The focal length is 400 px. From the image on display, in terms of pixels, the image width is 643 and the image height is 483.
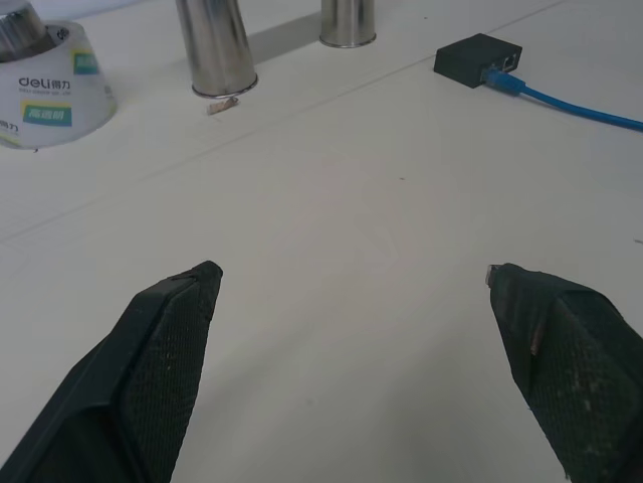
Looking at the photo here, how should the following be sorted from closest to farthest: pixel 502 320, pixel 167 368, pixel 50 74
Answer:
pixel 167 368, pixel 502 320, pixel 50 74

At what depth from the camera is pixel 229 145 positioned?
0.934 ft

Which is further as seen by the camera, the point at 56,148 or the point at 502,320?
the point at 56,148

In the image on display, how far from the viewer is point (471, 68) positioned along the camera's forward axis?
0.316 metres

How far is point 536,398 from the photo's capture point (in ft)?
0.258

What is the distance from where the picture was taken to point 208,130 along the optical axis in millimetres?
301

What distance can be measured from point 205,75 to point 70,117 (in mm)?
110

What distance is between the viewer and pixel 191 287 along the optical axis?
3.34 inches

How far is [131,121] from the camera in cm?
31.8

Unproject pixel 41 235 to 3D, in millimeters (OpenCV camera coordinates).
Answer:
(-165, -4, 231)

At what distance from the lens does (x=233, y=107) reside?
323 millimetres

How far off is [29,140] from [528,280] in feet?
1.168

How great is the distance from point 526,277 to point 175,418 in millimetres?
76

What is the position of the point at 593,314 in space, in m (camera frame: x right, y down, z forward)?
(0.047, 0.012, 0.068)

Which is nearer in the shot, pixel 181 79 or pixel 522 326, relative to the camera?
pixel 522 326

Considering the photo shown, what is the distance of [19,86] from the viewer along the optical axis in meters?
0.279

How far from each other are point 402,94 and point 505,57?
0.298 feet

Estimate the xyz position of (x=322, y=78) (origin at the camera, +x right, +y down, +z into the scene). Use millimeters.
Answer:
(1, -144, 347)

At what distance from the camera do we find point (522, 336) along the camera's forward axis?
8.3cm

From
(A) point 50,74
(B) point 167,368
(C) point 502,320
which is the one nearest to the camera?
(B) point 167,368

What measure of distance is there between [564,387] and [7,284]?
25.2 centimetres

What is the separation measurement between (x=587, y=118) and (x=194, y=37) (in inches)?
12.04
